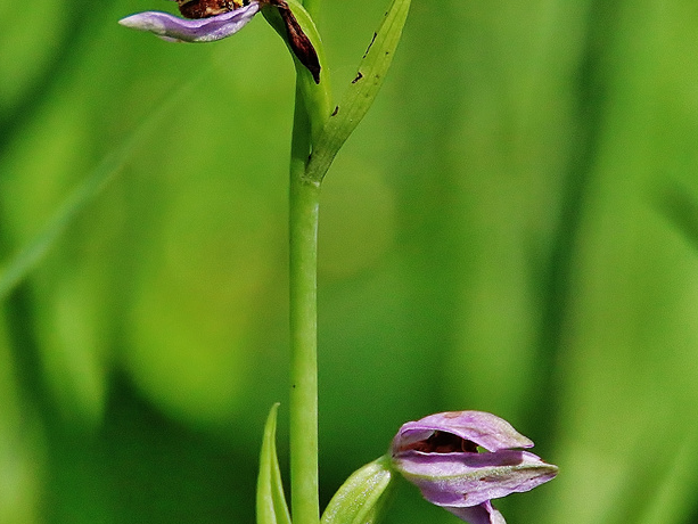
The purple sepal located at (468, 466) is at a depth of 17.9 centimeters.
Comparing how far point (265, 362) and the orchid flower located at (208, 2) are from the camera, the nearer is the orchid flower located at (208, 2).
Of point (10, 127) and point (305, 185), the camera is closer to point (305, 185).
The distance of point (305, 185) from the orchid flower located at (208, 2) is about 2.3 centimeters.
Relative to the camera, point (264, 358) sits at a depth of 23.7 centimeters.
